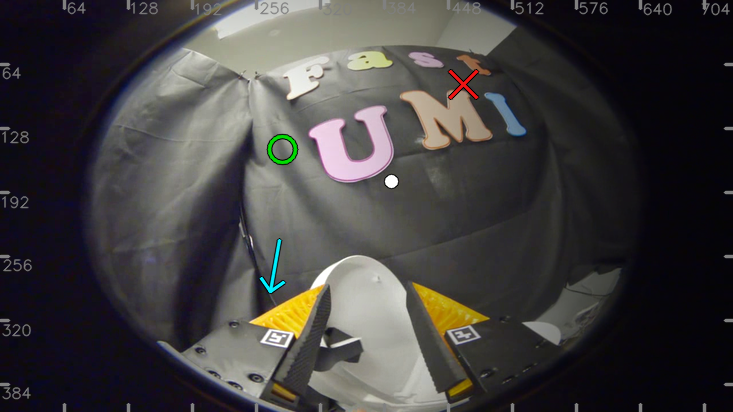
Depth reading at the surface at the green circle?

roughly 25.3 in

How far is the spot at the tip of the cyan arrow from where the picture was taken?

roughly 22.2 in

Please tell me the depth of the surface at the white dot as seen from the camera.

roughly 24.1 in

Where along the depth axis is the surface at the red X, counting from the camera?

roughly 23.5 in

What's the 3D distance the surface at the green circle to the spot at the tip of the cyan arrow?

roughly 24.7 in

